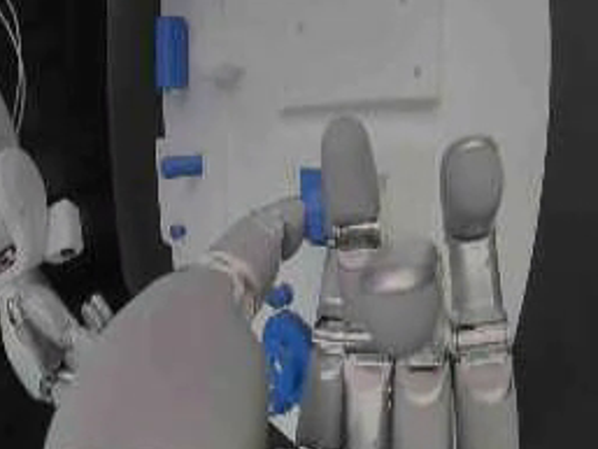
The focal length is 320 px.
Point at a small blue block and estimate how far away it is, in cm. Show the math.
Location: (173, 40)
Opposite edges: (172, 17), (172, 91)
Size in pixels = 91 - 17 = 74 px
True size ≈ 6.5 cm
Depth = focal length · true size / size in pixels = 320 · 6.5 / 74 = 28.1 cm
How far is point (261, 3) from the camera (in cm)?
20.6
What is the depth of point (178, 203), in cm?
37.7
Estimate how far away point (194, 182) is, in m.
0.337
